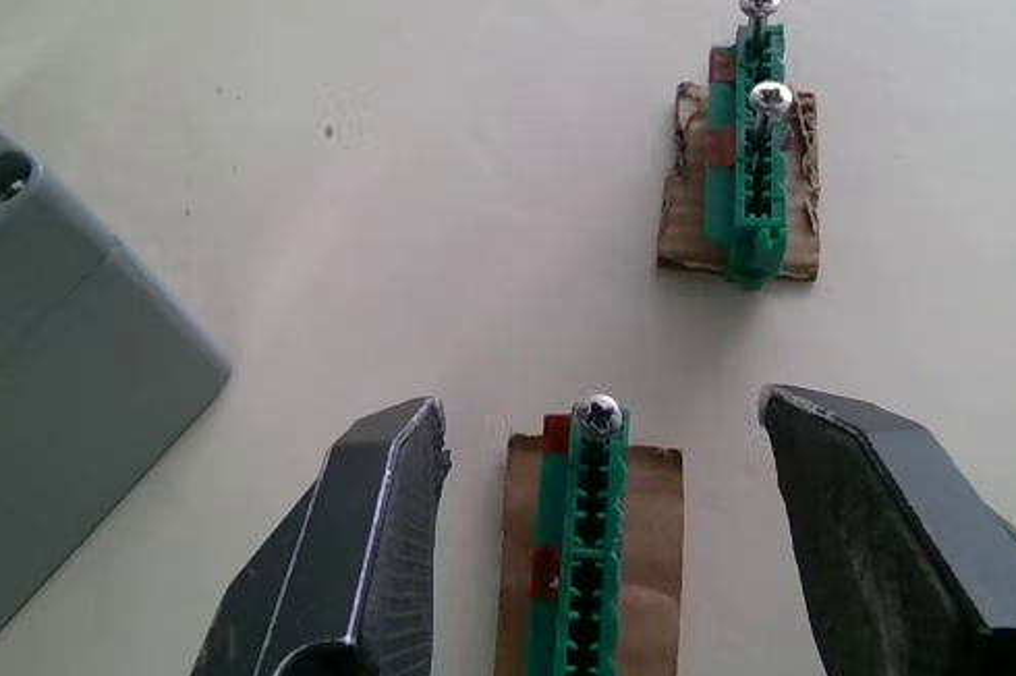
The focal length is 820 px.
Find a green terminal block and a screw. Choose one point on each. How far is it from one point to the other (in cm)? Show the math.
Green terminal block: pixel (745, 162), depth ≈ 13.1 cm
Screw: pixel (598, 413), depth ≈ 11.2 cm
Difference across the image ≈ 4.7 cm
Depth difference = 13.1 - 11.2 = 1.9 cm
Distance = √(difference across the image² + depth difference²) = √(4.7² + 1.9²) = 5.1 cm
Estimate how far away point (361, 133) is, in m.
0.156
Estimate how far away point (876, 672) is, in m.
0.071
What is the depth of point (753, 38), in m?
0.138
